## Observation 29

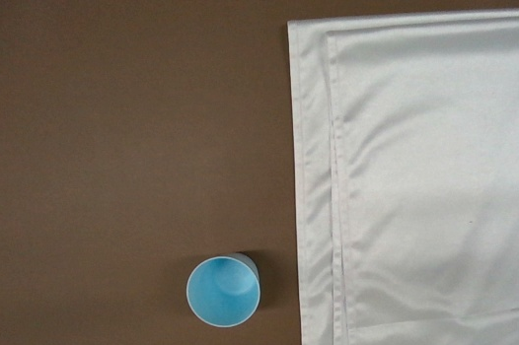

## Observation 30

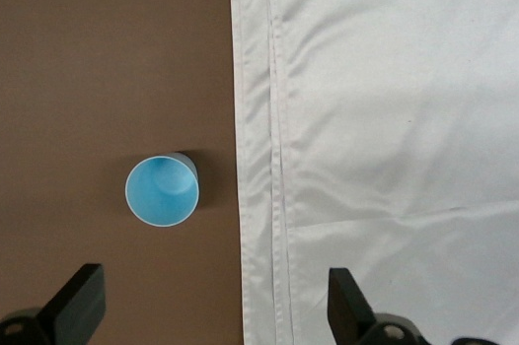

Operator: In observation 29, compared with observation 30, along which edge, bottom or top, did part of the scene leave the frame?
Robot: Bottom.
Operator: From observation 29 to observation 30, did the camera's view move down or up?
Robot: Down.
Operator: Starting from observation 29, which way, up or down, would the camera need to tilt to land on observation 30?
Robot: Down.
